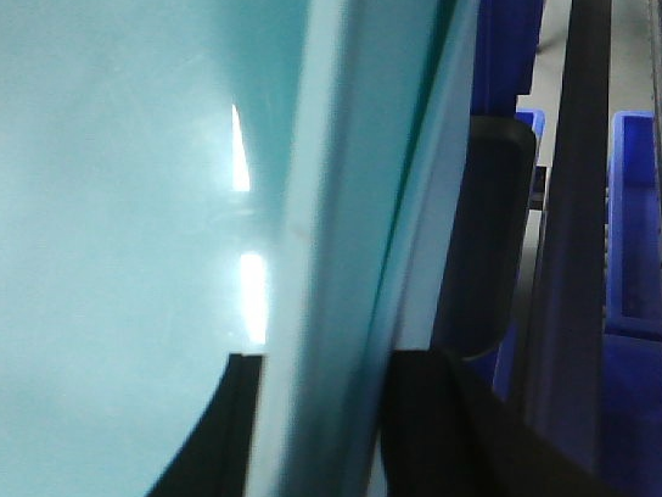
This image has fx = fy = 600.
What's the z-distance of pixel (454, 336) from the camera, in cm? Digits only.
41.9

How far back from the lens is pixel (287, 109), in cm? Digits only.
19.0

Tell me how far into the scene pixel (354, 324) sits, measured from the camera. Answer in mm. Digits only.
96

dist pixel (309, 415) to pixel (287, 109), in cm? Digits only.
12.5

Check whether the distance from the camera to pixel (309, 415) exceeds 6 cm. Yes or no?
Yes.

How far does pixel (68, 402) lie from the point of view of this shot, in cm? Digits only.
20.7

